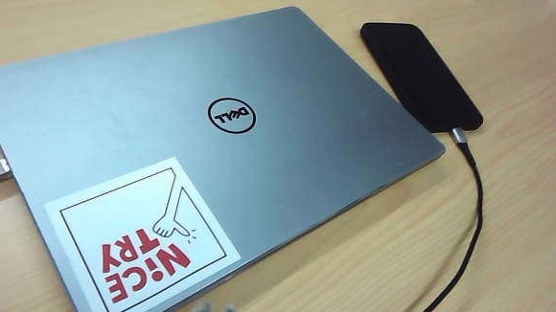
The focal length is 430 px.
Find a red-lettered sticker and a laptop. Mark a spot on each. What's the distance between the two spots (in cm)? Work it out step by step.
Red-lettered sticker: at (141, 237), depth: about 27.1 cm
Laptop: at (173, 155), depth: about 31.8 cm
Difference in the image plane: about 5.2 cm
Depth difference = 31.8 - 27.1 = 4.7 cm
Straight-line distance = sqrt(difference in the image plane^2 + depth difference^2) = sqrt(5.2^2 + 4.7^2) = 7.0 cm
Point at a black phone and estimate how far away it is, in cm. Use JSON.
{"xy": [427, 88], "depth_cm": 46.1}
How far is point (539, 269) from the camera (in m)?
0.353
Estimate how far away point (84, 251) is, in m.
0.258
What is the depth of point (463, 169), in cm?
40.9
